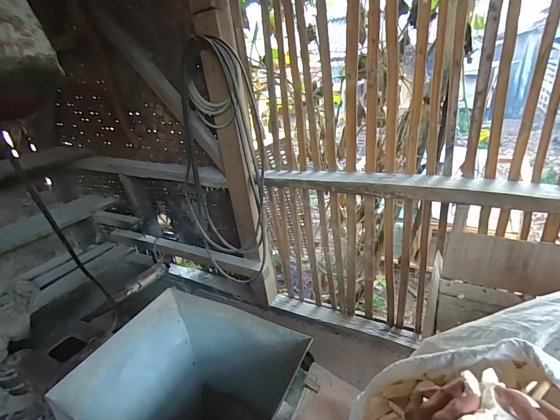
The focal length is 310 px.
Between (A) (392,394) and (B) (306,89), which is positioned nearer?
(A) (392,394)

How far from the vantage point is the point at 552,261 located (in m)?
0.77

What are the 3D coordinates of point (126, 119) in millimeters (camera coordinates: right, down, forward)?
(-681, -403, 1365)

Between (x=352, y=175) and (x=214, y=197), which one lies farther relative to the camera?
(x=214, y=197)

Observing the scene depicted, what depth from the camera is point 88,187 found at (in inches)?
74.71

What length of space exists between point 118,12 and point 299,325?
1.42 m

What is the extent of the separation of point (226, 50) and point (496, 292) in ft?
3.40

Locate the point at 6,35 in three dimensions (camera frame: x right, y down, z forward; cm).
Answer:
(-40.3, -25.7, 45.2)

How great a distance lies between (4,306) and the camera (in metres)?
1.60

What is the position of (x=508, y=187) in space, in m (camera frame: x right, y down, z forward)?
(0.594, -0.057, 0.798)

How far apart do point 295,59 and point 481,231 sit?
0.77m

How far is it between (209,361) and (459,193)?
0.74m

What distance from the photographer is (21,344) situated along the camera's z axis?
1.56 meters

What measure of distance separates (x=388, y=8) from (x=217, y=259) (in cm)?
103.7

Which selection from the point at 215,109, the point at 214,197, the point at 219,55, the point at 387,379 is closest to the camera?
the point at 387,379

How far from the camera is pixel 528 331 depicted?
430 mm

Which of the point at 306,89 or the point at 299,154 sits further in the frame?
the point at 299,154

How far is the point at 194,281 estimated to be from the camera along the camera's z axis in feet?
5.41

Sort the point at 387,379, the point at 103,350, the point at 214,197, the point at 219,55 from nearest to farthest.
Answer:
the point at 103,350, the point at 387,379, the point at 219,55, the point at 214,197

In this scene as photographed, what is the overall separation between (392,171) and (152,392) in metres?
0.83

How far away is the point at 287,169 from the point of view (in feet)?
3.70

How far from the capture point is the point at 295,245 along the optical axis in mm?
1303

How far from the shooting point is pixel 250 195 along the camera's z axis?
111.8 centimetres
